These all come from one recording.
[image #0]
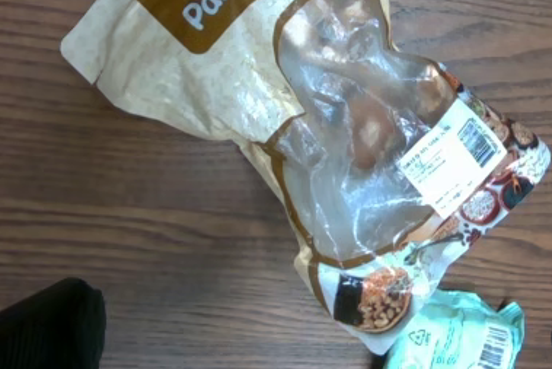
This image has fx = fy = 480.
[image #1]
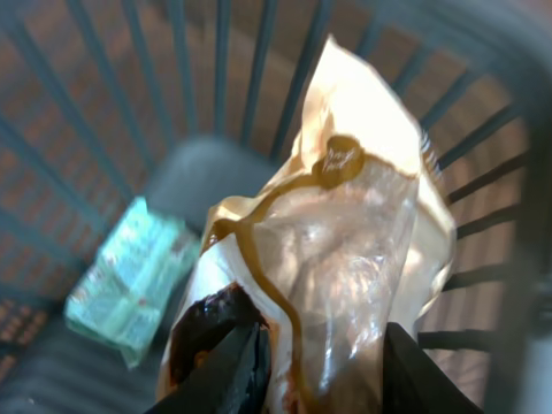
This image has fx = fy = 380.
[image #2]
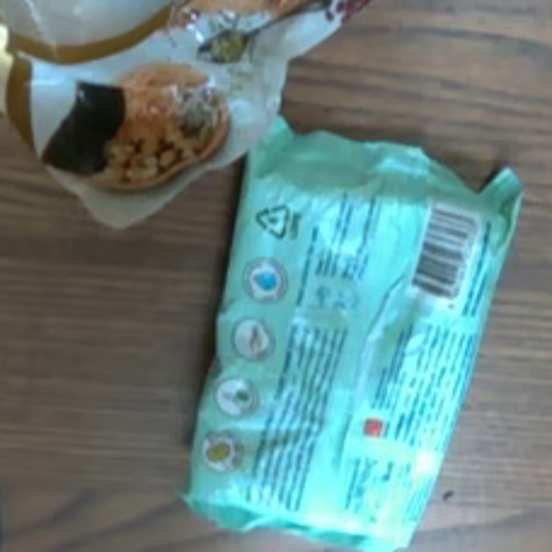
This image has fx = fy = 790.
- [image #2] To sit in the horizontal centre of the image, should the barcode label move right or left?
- left
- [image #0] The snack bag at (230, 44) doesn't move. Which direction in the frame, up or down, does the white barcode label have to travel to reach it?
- up
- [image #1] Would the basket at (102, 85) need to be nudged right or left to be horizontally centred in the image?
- right
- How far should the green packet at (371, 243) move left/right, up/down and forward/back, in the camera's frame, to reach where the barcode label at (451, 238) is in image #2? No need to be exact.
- right: 2 centimeters, up: 0 centimeters and forward: 0 centimeters
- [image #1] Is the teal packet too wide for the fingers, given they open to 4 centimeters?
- yes
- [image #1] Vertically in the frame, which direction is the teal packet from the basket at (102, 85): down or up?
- down
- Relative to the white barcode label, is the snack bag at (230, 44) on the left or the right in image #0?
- left
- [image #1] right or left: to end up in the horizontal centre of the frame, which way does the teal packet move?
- right
